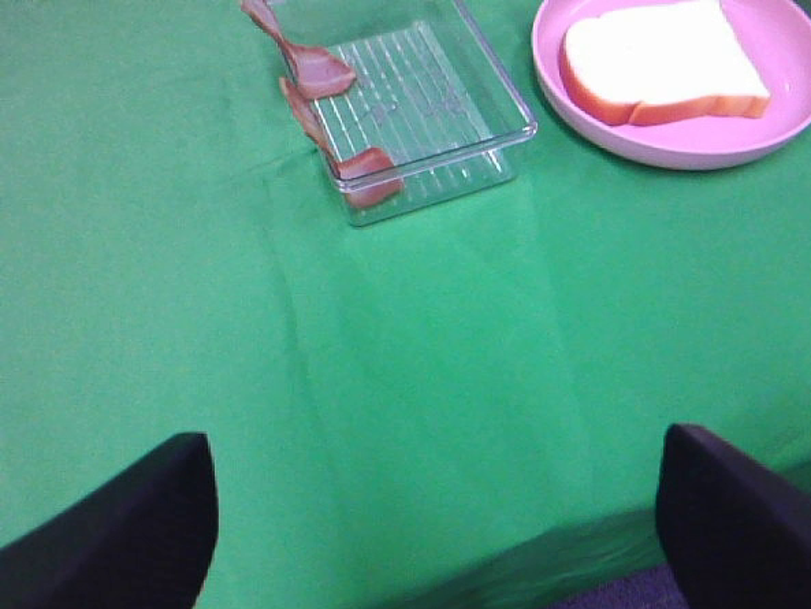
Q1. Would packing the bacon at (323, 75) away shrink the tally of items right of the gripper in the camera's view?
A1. No

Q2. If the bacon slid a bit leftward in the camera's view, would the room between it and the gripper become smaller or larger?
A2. Larger

